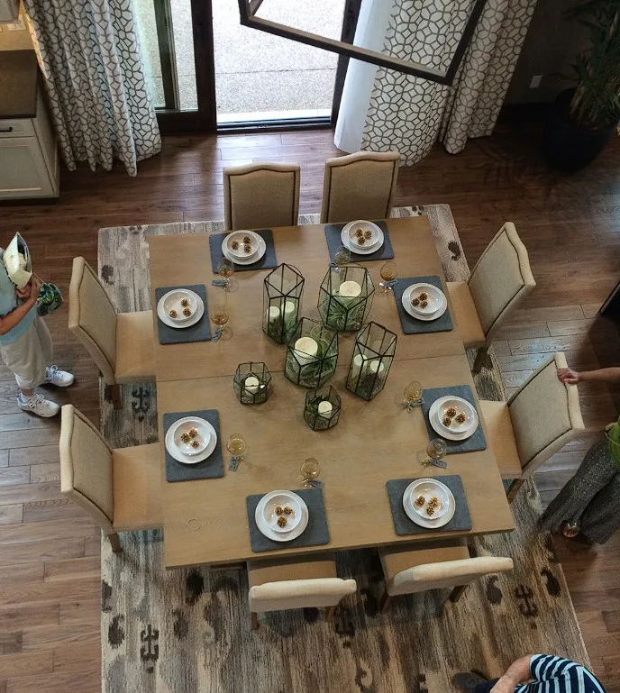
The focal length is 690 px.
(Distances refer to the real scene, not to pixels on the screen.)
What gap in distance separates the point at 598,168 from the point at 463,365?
2.67 m

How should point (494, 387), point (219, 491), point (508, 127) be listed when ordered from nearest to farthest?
1. point (219, 491)
2. point (494, 387)
3. point (508, 127)

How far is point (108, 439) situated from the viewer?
3586 millimetres

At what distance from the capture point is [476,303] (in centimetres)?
360

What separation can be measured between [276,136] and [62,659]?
11.6 feet

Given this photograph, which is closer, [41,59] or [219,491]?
[219,491]

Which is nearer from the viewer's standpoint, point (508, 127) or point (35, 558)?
point (35, 558)

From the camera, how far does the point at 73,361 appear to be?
12.5ft

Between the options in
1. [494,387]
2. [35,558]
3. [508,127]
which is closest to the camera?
[35,558]

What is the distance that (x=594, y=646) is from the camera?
3.26m

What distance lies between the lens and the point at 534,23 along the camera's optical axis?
4.50m

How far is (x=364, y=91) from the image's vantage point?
14.5ft

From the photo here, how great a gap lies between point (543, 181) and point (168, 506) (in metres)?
3.53

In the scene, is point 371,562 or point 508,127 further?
point 508,127

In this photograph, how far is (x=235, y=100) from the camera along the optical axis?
16.6 feet

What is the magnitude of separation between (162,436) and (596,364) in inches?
103

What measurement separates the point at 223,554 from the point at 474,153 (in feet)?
11.5

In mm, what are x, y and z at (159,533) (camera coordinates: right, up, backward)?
(-727, -909, -3348)

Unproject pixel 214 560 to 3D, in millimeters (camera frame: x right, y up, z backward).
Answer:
(-363, -807, -2609)

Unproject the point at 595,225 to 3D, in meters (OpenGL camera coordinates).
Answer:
(1.92, 0.81, -4.66)

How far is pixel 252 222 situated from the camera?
360 centimetres

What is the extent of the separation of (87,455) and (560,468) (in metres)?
2.43

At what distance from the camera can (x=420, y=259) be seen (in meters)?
3.38
